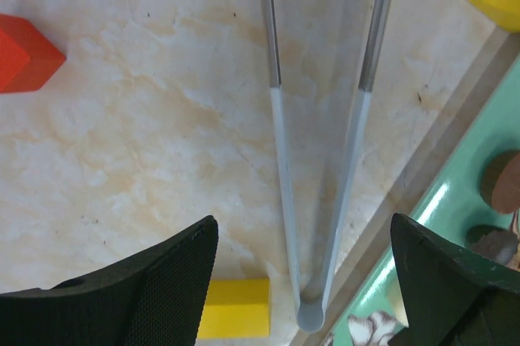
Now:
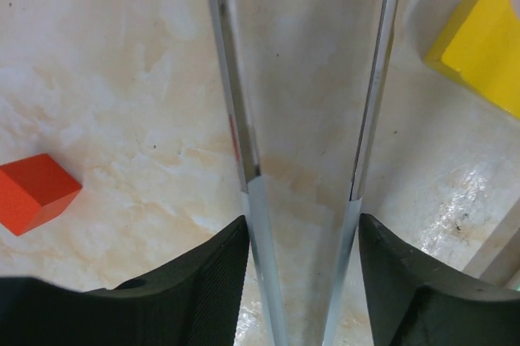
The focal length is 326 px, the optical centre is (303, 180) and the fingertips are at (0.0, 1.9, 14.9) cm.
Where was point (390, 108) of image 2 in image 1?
out of view
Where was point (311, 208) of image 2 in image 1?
[298, 80]
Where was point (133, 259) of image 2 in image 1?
[118, 139]
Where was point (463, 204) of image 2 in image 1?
[424, 76]
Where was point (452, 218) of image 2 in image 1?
[415, 89]
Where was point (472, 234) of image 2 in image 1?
[430, 104]
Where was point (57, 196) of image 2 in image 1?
[44, 55]
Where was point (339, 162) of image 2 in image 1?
[324, 35]
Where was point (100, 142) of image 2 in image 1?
[89, 8]
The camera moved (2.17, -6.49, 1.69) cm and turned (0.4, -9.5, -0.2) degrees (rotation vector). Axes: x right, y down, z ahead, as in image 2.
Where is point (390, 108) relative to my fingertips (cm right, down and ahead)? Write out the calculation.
In image 1: out of view, so can't triangulate
Estimated depth ~ 13.5 cm
Right of the camera = (x - centre x) * depth / focal length = (390 - 303) * 13.5 / 326 = 3.6 cm
Down from the camera = (y - centre y) * depth / focal length = (108 - 180) * 13.5 / 326 = -3.0 cm
Offset = (right, down, depth) - fingertips = (3.6, -3.0, 13.5) - (0.0, 1.9, 14.9) = (3.6, -4.9, -1.4) cm
If I closed now, would that point be between the fingertips? no
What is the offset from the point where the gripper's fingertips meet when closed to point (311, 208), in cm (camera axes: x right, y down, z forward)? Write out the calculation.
In image 1: (298, 80)
Lens distortion: small
Without the rotation = (298, 80) rotated by (-0.4, 9.5, 0.2) degrees = (353, 81)
Shift in y = 81 - 208 = -127 px
Pixels from centre = 81 - 180 = -99 px
Depth = (focal length * move down - pixels from centre * move ahead) / shift = (326 * (-6.49) - (-99) * 1.69) / (-127) = (-2115.74 - (-167.31)) / (-127) = -1948.43 / (-127) = 15.3 cm
Right of the camera = (x - centre x) * depth / focal length = (311 - 303) * 15.3 / 326 = 0.4 cm
Down from the camera = (y - centre y) * depth / focal length = (208 - 180) * 15.3 / 326 = 1.3 cm
Offset = (right, down, depth) - fingertips = (0.4, 1.3, 15.3) - (0.0, 1.9, 14.9) = (0.4, -0.6, 0.4) cm
If I closed now, would that point be between the fingertips? maybe
